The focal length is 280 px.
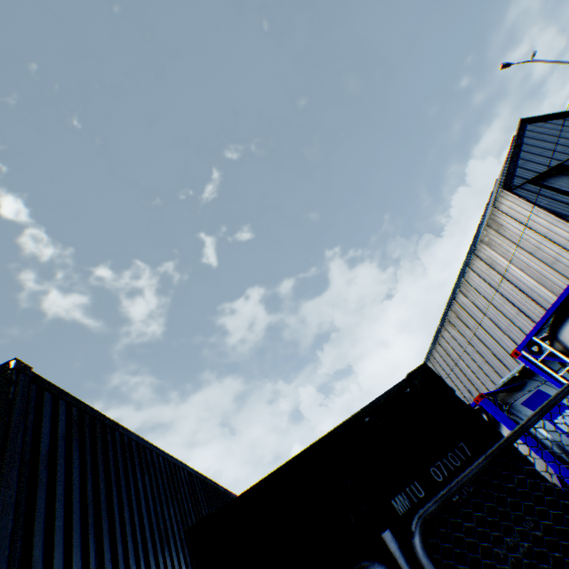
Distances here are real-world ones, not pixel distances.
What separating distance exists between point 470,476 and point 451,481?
0.76ft

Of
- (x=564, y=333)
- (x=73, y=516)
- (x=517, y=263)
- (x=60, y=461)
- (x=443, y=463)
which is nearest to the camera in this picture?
(x=443, y=463)

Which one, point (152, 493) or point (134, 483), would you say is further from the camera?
point (152, 493)

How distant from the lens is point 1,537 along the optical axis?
259cm

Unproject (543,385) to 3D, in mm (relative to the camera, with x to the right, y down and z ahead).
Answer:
(6949, 2706, 7629)

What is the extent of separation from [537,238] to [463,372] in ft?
55.3

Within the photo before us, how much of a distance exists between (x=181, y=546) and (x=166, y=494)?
3.15 ft

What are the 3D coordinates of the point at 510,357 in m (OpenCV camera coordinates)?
(18.02, 5.84, 22.66)

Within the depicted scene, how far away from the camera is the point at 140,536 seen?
4.56 meters

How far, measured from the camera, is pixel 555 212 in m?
17.1

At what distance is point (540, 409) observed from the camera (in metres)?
2.36

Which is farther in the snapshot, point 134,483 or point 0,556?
point 134,483

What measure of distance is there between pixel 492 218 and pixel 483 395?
17864 mm

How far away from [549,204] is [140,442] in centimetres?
2435

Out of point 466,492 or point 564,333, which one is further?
point 564,333

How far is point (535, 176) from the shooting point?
65.2ft

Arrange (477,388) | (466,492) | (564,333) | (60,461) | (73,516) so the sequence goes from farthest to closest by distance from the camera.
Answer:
(477,388) > (564,333) > (60,461) > (73,516) > (466,492)

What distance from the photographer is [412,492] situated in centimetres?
228

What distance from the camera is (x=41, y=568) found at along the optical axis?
2852 millimetres

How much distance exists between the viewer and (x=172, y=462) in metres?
7.24

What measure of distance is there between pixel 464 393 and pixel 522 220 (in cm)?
2021

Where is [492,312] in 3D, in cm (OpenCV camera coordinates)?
(1694, 229, 2322)

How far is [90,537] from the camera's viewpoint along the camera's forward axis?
11.9 feet
